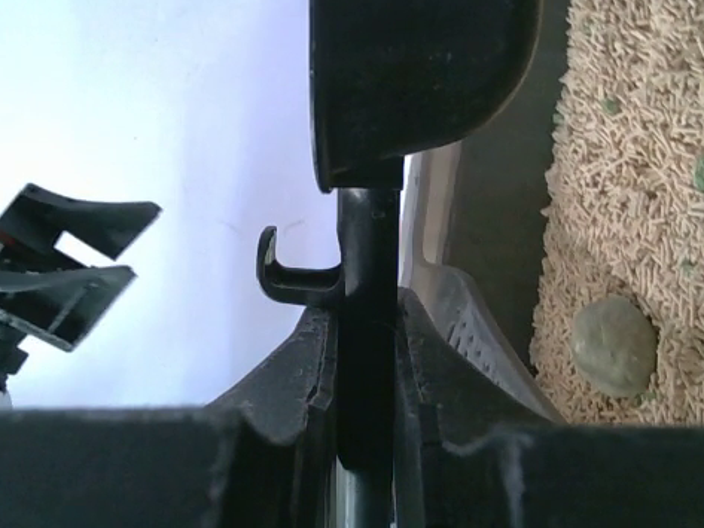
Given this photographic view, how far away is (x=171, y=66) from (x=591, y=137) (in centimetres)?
70.6

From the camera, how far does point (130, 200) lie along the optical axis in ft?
2.802

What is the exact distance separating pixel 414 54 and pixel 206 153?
0.795 metres

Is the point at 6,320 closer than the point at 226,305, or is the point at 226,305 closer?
the point at 6,320

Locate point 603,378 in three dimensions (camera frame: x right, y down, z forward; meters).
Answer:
(0.088, 0.040, 0.201)

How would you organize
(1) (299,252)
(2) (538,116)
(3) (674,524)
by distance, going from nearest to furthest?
(3) (674,524) → (2) (538,116) → (1) (299,252)

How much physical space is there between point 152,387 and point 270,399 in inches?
36.98

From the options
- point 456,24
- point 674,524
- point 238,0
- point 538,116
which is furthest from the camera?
point 238,0

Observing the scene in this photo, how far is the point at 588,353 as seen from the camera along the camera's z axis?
20.6cm

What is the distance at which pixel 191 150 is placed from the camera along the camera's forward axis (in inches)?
33.12

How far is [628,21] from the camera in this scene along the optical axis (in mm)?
206

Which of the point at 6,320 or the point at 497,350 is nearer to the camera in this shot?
the point at 497,350

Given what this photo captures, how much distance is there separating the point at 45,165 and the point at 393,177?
2.796ft

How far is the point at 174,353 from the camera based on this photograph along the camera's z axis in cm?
94.2

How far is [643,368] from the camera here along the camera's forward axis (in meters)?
0.189

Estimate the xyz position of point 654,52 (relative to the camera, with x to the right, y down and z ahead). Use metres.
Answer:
(0.105, -0.073, 0.193)

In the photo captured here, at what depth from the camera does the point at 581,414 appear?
226 mm

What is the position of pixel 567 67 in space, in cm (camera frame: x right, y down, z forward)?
(9.9, -9.0, 25.7)

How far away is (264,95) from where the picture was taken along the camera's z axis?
2.711ft

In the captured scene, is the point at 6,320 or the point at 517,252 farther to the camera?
the point at 6,320

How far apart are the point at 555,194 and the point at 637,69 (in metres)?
0.074

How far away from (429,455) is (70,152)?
87.8cm

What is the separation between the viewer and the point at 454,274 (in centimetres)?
25.4
